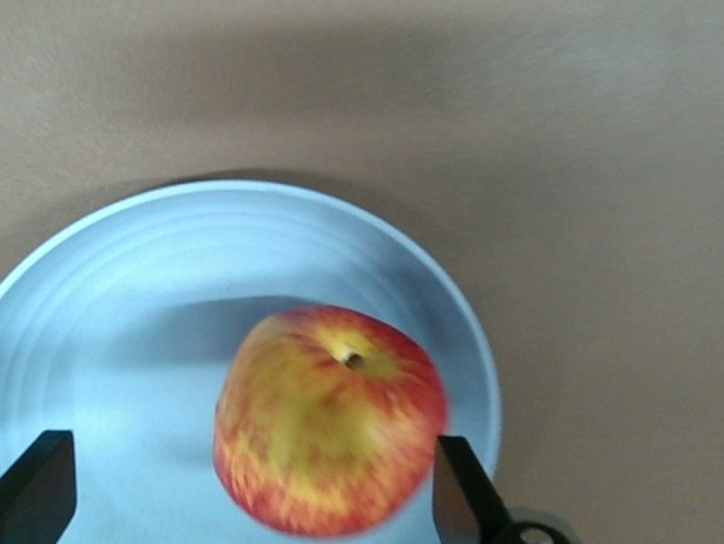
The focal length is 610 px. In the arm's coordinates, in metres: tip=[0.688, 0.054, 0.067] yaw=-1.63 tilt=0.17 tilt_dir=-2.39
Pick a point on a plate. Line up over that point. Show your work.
Plate: at (69, 330)
Going straight down, the gripper lands at: (255, 471)
Gap right in the image ≈ -0.061 m
Gap up in the image ≈ 0.022 m
Image right, in the arm's axes = (cos(yaw), sin(yaw)) = (cos(-1.63), sin(-1.63)) = (-0.059, -0.998)
Image up, in the arm's axes = (-sin(yaw), cos(yaw)) = (0.998, -0.059)
Move = gap right × image right + gap up × image up = -0.061 × (-0.059, -0.998) + 0.022 × (0.998, -0.059) = (0.026, 0.060) m
New position = tip + move = (0.688, 0.054) + (0.026, 0.060) = (0.714, 0.114) m
Length of the move = √(0.026² + 0.060²) = 0.065 m
Lined up already (within 0.02 m)? 0.065 ≥ 0.02, so no
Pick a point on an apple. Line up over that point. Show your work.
Apple: at (329, 417)
Going straight down, the gripper lands at: (255, 471)
Gap right in the image ≈ 0.019 m
Gap up in the image ≈ 0.015 m
Image right, in the arm's axes = (cos(yaw), sin(yaw)) = (cos(-1.63), sin(-1.63)) = (-0.059, -0.998)
Image up, in the arm's axes = (-sin(yaw), cos(yaw)) = (0.998, -0.059)
Move = gap right × image right + gap up × image up = 0.019 × (-0.059, -0.998) + 0.015 × (0.998, -0.059) = (0.014, -0.020) m
New position = tip + move = (0.688, 0.054) + (0.014, -0.020) = (0.702, 0.034) m
Length of the move = √(0.014² + (-0.020)²) = 0.024 m
Lined up already (within 0.02 m)? 0.024 ≥ 0.02, so no
